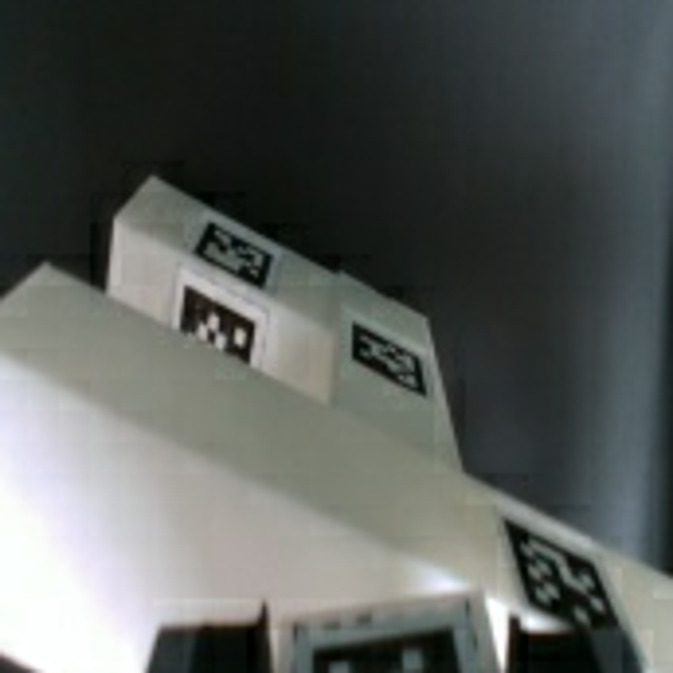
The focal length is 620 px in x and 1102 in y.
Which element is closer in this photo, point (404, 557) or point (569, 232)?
point (404, 557)

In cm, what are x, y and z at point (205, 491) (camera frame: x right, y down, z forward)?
(-2.2, 1.4, 10.2)

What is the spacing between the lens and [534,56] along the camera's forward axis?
0.615ft

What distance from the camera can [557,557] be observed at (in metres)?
0.12

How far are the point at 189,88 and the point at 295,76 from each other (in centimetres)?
3.3

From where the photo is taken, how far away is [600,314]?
0.655 ft

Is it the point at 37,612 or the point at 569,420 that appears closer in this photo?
the point at 37,612

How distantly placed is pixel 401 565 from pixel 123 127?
0.431 ft

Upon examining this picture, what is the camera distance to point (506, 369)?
203 millimetres

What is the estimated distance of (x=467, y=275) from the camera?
0.651 ft

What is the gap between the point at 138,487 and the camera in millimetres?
102

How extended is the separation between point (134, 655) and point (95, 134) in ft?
0.38

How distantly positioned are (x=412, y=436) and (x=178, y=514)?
57 millimetres

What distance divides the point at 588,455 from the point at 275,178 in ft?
0.38

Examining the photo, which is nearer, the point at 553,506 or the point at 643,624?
the point at 643,624

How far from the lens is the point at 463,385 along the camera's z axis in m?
0.20

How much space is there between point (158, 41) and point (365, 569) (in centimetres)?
12.6

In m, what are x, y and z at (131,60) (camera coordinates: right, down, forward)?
(-0.062, -0.047, 0.190)

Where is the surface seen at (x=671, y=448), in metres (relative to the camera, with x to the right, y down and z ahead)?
(0.112, 0.021, 0.206)

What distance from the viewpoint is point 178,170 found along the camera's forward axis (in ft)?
0.64

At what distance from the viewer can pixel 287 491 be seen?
0.10m
